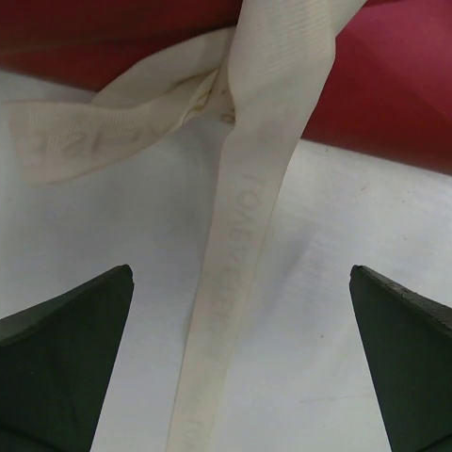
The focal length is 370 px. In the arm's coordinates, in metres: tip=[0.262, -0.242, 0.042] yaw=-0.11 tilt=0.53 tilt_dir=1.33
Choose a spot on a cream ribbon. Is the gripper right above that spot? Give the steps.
Cream ribbon: at (184, 75)
Spot straight below the gripper: (236, 251)
Gap right in the image ≈ -0.017 m
Gap up in the image ≈ 0.074 m
Image right, in the arm's axes = (cos(yaw), sin(yaw)) = (cos(-0.11), sin(-0.11)) = (0.994, -0.110)
Image up, in the arm's axes = (-sin(yaw), cos(yaw)) = (0.110, 0.994)
Move = gap right × image right + gap up × image up = -0.017 × (0.994, -0.110) + 0.074 × (0.110, 0.994) = (-0.009, 0.075) m
New position = tip + move = (0.262, -0.242) + (-0.009, 0.075) = (0.253, -0.167) m
Distance to move = √((-0.009)² + 0.075²) = 0.076 m
Lined up (within 0.02 m)? 0.076 ≥ 0.02, so no
